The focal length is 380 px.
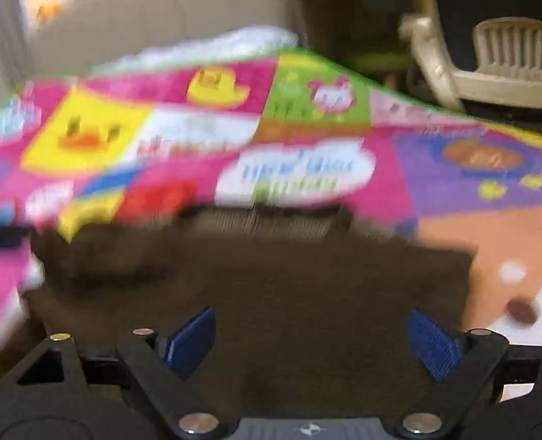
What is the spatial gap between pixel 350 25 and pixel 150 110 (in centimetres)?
95.1

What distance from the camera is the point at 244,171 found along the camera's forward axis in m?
0.37

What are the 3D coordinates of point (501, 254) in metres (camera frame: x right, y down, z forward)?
(0.152, 0.023, 0.218)

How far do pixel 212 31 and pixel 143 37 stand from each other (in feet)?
0.96

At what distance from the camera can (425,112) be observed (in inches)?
24.34

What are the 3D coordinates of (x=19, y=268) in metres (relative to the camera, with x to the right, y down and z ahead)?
(-0.284, 0.052, 0.355)

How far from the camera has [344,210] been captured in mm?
260

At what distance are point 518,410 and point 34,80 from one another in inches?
81.51

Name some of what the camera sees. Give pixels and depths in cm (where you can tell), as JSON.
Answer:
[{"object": "white cloth", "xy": [223, 41], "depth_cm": 98.5}, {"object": "colourful play mat", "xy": [534, 194], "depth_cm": 24.9}, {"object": "beige panel", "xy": [163, 6], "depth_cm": 109.0}, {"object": "office chair", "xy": [524, 6], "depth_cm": 50.7}, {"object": "dark brown knitted garment", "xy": [254, 280]}]

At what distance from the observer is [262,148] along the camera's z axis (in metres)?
0.42

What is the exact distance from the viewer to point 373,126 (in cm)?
59.8

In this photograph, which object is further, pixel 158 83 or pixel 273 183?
pixel 158 83

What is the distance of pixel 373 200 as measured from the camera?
292mm

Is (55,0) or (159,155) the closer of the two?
(159,155)

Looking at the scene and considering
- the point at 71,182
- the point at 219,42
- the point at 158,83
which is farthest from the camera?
the point at 219,42

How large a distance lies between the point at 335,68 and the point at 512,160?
1.661 feet

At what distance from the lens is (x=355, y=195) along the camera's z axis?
0.30m

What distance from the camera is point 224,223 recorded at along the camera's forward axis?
0.922ft
